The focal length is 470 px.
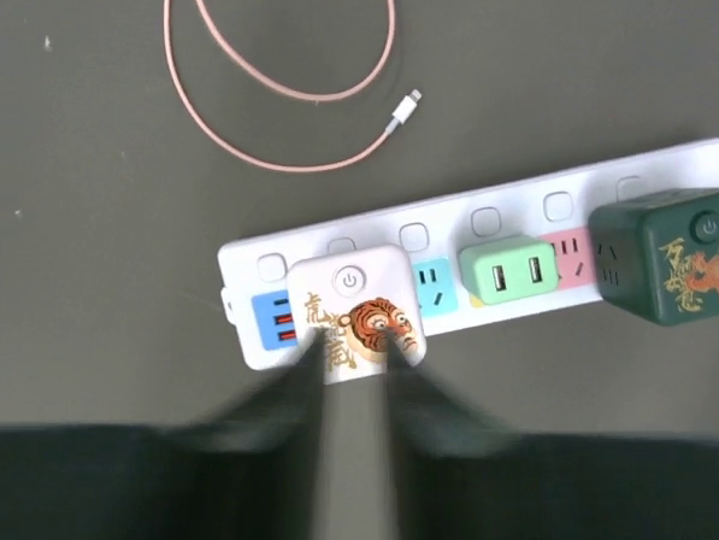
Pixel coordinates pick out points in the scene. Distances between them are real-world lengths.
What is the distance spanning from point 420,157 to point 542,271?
0.11 m

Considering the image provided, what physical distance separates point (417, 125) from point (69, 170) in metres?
0.22

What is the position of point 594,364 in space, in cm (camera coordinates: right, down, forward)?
(15.6, 6.3, 30.9)

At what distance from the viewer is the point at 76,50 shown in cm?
28.6

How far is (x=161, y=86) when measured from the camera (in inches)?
11.34

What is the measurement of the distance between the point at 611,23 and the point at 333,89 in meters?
0.17

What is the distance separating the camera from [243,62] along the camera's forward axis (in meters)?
0.28

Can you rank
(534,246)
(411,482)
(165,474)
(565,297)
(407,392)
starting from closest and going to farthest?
(165,474)
(411,482)
(407,392)
(534,246)
(565,297)

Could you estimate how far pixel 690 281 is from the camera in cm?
21.3

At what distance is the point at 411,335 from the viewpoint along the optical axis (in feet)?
0.68

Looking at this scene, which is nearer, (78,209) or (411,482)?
(411,482)

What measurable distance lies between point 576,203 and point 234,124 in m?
0.21

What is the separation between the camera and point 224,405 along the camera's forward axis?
1.047 ft

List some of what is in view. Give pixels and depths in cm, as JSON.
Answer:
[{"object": "white tiger-printed adapter", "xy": [354, 311], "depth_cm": 20.8}, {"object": "dark green cube", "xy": [679, 257], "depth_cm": 21.2}, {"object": "pale green adapter", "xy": [508, 269], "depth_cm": 22.6}]

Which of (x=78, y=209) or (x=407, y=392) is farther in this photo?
(x=78, y=209)

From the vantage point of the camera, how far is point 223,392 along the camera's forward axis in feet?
1.04

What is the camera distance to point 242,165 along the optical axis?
0.29 metres

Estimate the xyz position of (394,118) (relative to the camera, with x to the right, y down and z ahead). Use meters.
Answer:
(0.021, -0.091, 0.284)
